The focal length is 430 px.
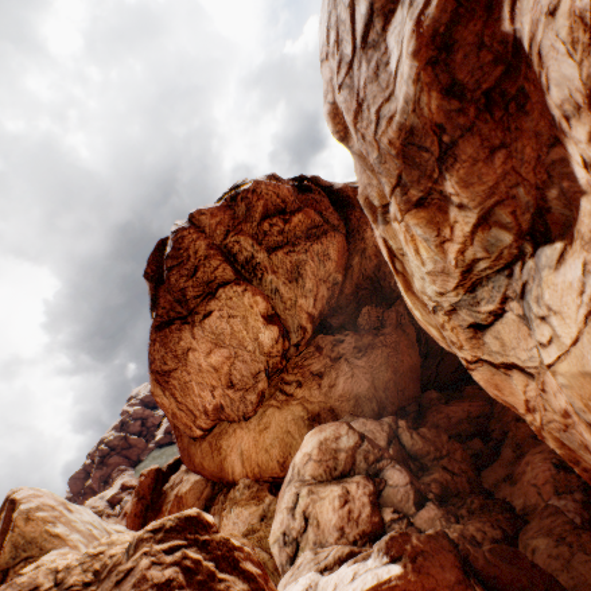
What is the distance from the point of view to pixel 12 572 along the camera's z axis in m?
25.7

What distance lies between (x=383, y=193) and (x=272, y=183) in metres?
17.3

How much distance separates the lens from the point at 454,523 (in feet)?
80.3

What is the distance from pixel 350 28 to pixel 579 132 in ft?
27.2

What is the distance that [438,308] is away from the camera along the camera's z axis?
1526cm

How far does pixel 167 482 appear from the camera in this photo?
4403cm

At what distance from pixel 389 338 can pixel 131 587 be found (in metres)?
28.5

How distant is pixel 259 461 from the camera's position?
34.5 metres

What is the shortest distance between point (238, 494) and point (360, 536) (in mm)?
13307

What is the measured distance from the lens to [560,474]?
2430 cm

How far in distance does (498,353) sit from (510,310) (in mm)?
1897

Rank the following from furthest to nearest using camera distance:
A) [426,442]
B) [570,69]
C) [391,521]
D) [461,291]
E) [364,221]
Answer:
[364,221] > [426,442] > [391,521] > [461,291] > [570,69]

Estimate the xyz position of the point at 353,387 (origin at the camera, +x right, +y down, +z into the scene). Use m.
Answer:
(5.01, 7.94, 36.24)

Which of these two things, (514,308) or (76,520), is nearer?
(514,308)

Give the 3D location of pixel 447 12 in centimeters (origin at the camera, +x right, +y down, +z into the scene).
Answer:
(289, -527, 870)

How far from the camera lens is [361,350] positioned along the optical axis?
123 feet

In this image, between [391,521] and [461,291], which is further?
[391,521]

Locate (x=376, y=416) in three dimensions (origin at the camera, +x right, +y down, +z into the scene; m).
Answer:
(7.18, 10.78, 36.98)

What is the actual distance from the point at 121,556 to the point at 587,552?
21410 mm

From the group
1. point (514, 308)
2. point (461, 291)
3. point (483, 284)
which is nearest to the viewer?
point (514, 308)

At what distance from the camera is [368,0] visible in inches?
460

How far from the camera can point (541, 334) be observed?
918 centimetres

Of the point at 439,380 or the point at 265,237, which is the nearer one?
the point at 265,237
